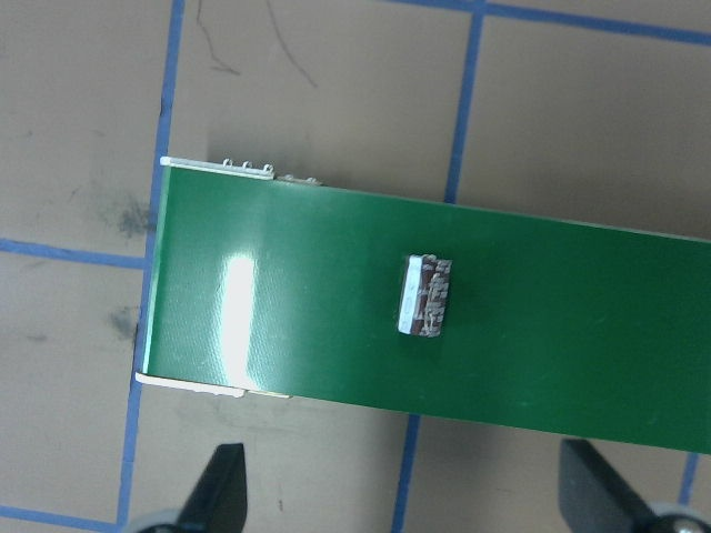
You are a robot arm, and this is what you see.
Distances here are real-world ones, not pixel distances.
measured distance the spot at (347,394) to the spot at (136,432): 20.4 cm
deeper of the spot at (566,358) and the spot at (202,107): the spot at (202,107)
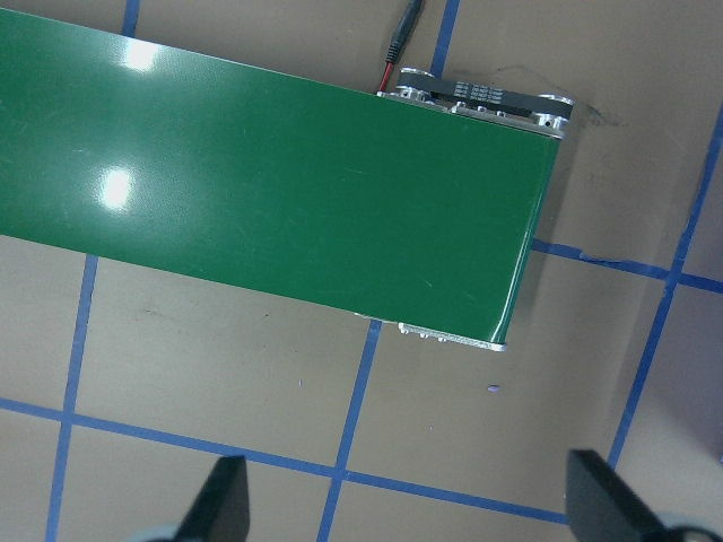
measured distance the spot at (564,363) to the spot at (312,116): 29.7 cm
deeper of the spot at (5,145) and the spot at (412,29): the spot at (412,29)
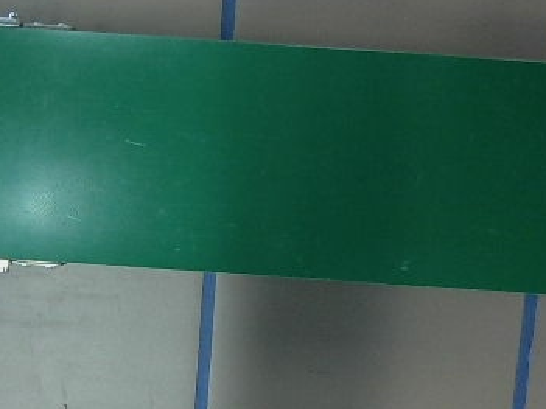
measured distance the spot at (139,114) to the spot at (254,87): 7.6 cm
deeper of the spot at (210,395) and the spot at (31,41): the spot at (210,395)
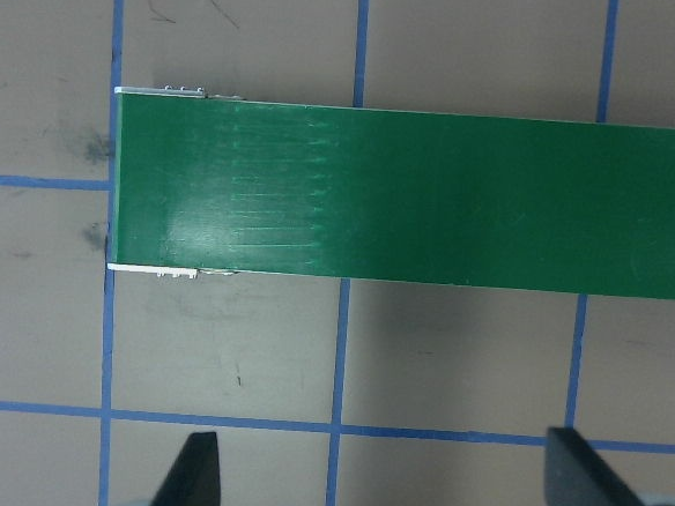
measured distance the spot at (157,345) to the spot at (629,193): 47.3 cm
deeper of the spot at (450,163) and the spot at (230,278): the spot at (230,278)
